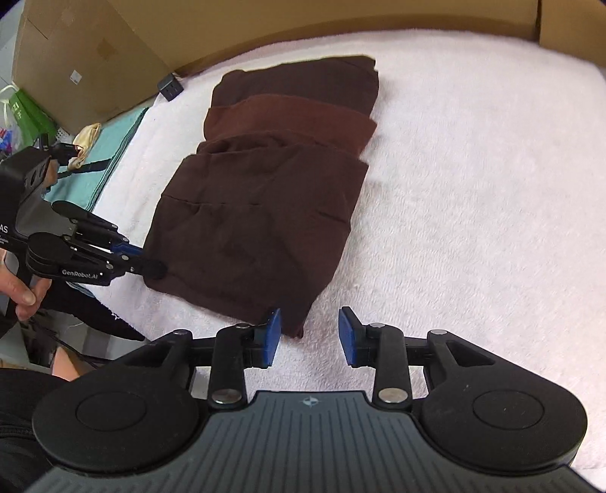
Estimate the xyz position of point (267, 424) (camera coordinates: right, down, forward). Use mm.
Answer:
(-9, 34, 50)

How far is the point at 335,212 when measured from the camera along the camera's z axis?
204 mm

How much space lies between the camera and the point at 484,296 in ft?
0.517

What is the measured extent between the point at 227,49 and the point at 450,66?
1.244 feet

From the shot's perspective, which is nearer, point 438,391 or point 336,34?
point 438,391

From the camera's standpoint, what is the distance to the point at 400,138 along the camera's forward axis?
0.225 metres

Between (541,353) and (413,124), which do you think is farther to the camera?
(413,124)

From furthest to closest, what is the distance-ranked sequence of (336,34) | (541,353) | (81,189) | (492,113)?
(81,189)
(336,34)
(492,113)
(541,353)

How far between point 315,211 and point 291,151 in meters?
0.057

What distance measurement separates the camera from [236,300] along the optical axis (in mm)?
215

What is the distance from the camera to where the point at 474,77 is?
22.0 centimetres

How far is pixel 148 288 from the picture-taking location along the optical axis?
283 millimetres

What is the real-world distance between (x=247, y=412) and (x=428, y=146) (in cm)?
23.4

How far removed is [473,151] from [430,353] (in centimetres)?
19.1

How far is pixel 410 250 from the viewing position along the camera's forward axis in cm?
18.8

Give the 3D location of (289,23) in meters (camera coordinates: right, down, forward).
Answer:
(-0.032, -0.350, 0.316)

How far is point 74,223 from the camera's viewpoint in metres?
0.202

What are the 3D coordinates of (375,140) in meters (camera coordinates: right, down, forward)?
(0.058, -0.104, 0.234)

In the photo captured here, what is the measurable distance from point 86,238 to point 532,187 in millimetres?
405

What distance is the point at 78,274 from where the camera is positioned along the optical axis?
17.5 cm

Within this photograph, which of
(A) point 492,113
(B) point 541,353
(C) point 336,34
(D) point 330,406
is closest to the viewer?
(D) point 330,406

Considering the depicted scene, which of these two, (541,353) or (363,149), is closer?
(541,353)

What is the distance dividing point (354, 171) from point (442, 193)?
71 mm
